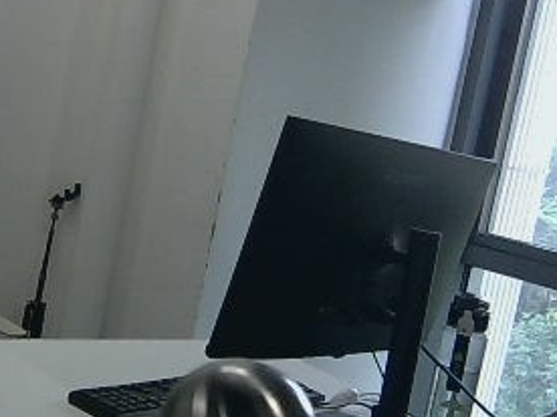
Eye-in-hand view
depth from camera for point column 368, row 268
=> 4.4 ft
how about point column 279, row 7, is it farther than 4 ft from the camera
(Y/N)
=> Y
Is point column 37, row 178 set back farther from the camera than point column 319, row 154? (Y/N)
=> Y
Point column 212, row 228 is how far from the camera?
=> 8.4 ft
